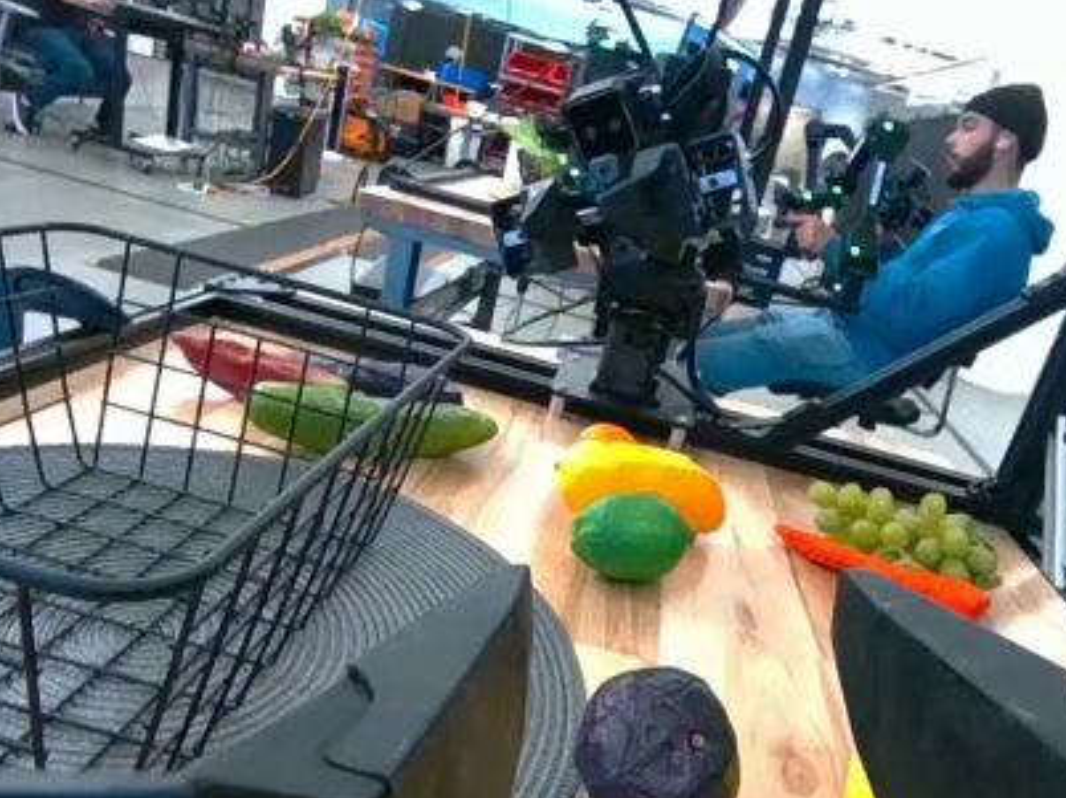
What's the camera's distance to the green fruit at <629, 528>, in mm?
482 millimetres.
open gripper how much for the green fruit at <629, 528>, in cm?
4.8 centimetres.
